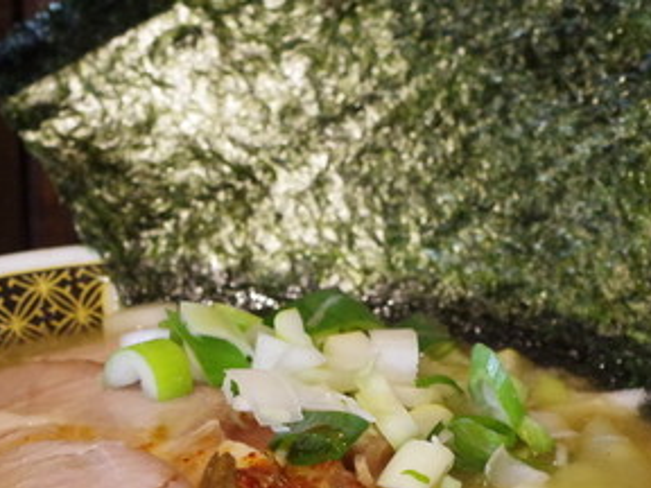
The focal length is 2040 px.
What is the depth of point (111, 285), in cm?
43.8
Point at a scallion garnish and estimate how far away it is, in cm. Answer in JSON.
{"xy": [319, 437], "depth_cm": 36.8}
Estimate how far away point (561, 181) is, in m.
0.428
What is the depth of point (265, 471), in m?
0.359
